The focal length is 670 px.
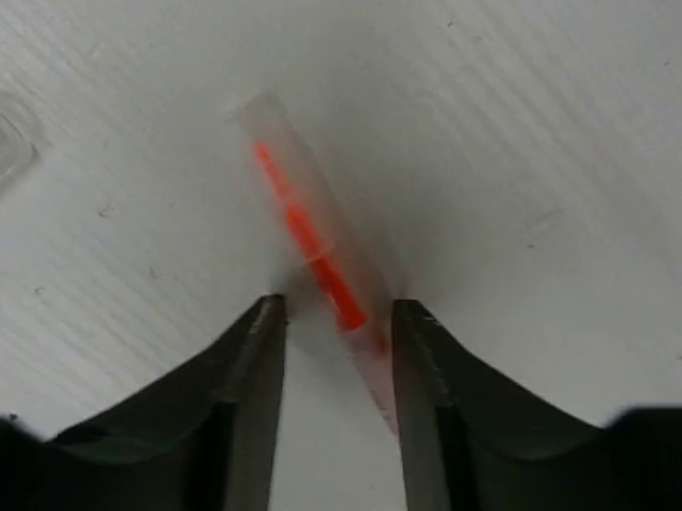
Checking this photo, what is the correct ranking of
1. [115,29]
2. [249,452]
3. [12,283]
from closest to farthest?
[249,452]
[115,29]
[12,283]

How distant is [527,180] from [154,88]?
0.078m

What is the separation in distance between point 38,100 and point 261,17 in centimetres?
4.7

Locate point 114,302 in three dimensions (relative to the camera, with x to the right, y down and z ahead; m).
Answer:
(-0.051, 0.010, 0.151)

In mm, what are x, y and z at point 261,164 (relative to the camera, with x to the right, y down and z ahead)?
(-16, -19, 136)

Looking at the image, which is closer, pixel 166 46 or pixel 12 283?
pixel 166 46

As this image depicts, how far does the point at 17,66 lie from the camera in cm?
12.5

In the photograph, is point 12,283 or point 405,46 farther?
point 12,283

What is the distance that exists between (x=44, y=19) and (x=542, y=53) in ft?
0.309

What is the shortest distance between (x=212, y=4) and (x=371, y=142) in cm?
4.1

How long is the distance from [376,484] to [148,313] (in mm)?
77

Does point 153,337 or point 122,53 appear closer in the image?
point 122,53

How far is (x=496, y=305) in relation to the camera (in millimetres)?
154

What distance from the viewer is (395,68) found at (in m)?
0.127

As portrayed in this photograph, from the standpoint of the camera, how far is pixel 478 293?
15.3 centimetres

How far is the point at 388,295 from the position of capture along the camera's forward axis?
0.152m

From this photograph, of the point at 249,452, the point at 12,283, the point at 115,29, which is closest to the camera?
the point at 249,452

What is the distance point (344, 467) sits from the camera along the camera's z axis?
0.583 feet

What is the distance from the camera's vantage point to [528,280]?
15.1cm

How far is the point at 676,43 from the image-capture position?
0.127 metres

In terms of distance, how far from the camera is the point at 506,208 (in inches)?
5.61

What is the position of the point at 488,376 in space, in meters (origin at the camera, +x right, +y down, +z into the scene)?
(0.021, 0.017, 0.098)

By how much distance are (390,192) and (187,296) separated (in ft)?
0.169
